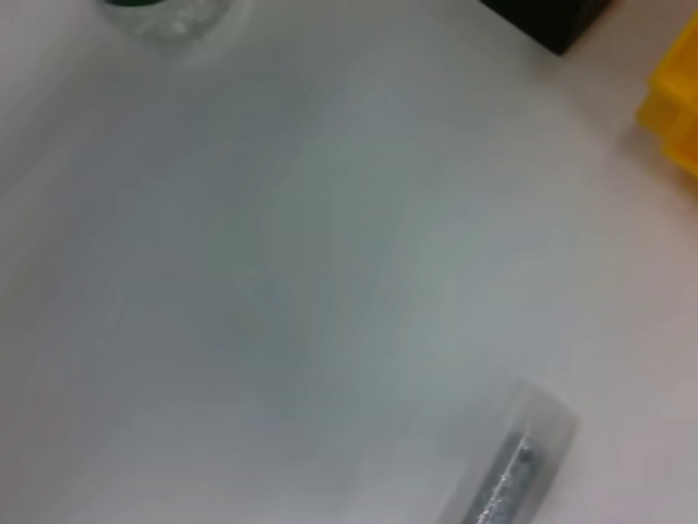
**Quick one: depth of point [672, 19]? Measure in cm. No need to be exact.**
26 cm

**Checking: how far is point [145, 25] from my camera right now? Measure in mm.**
270 mm

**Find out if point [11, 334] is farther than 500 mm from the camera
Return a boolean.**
false

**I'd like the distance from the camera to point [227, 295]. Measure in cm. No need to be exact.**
26 cm

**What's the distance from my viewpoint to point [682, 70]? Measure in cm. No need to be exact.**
19 cm

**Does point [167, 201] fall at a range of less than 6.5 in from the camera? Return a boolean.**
false

